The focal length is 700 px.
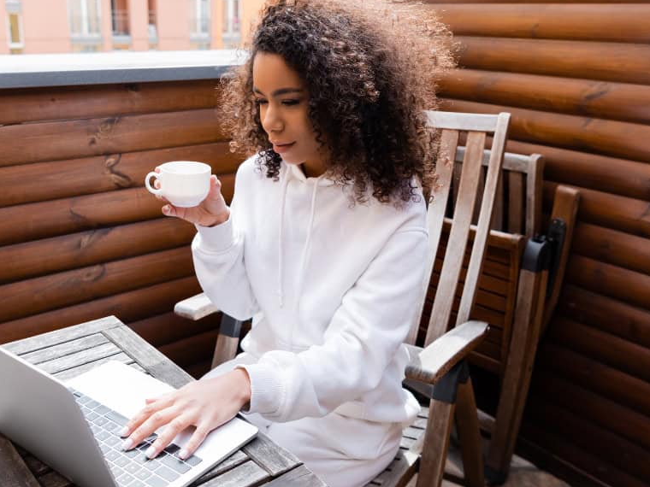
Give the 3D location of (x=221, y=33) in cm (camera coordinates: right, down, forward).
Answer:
(-39, -80, 263)

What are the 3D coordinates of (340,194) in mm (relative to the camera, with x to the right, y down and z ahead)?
(32, -101, 1445)

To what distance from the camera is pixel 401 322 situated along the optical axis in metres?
1.37

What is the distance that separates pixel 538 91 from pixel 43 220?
1.60 meters

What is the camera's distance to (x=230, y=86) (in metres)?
1.67

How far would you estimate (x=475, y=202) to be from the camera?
233 cm

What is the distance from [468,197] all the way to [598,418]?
86 centimetres

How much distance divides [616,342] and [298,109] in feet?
4.66

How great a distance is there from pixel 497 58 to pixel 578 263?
0.73 meters

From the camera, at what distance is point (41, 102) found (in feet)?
6.46

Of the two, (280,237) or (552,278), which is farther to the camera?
(552,278)

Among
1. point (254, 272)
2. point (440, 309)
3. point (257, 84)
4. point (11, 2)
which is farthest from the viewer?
point (11, 2)

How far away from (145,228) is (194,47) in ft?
2.38

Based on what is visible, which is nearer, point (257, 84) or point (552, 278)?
point (257, 84)

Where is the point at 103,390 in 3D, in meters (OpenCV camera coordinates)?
(-0.37, 0.25, 1.15)

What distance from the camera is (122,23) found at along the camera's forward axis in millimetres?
2766

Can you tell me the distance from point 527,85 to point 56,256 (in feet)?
5.22

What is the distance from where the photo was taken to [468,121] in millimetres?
2049

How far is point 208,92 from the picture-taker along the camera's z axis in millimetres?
2359

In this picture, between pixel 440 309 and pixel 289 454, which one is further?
pixel 440 309

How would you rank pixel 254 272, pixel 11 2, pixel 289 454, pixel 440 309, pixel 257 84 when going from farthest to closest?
pixel 11 2 → pixel 440 309 → pixel 254 272 → pixel 257 84 → pixel 289 454

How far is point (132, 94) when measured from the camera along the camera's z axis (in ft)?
7.05

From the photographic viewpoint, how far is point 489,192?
2.03m
